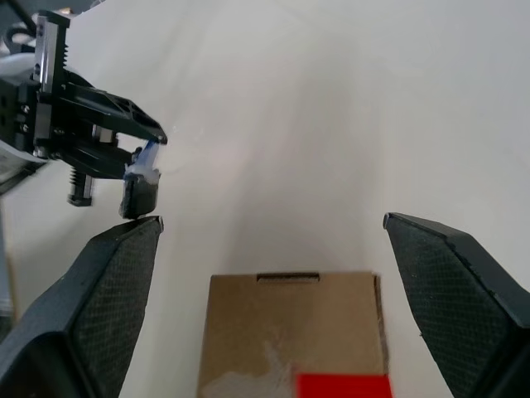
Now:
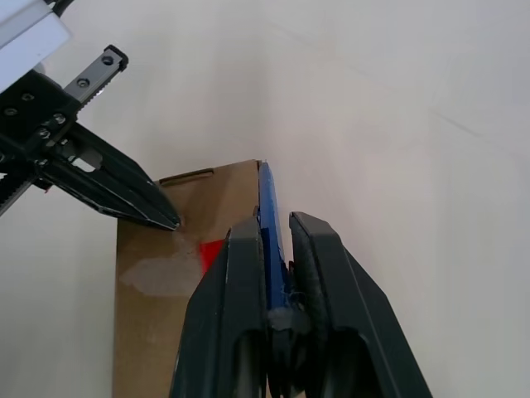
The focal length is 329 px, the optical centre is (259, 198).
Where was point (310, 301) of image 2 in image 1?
on the gripper
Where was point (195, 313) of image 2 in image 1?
on the gripper
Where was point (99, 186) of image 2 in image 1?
moved
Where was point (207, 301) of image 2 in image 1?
on the gripper
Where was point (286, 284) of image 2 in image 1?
on the gripper
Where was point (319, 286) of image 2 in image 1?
on the gripper
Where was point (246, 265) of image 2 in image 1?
on the gripper
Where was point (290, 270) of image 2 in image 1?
on the gripper
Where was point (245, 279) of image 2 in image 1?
on the gripper
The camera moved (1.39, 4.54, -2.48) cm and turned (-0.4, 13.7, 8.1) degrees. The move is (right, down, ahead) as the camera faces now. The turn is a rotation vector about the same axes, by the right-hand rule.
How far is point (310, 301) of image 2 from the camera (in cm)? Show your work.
In image 1: it moves with the camera, so can't triangulate
Estimated depth: about 6.6 cm
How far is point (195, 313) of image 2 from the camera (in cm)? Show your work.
In image 1: it moves with the camera, so can't triangulate
Estimated depth: about 6.1 cm
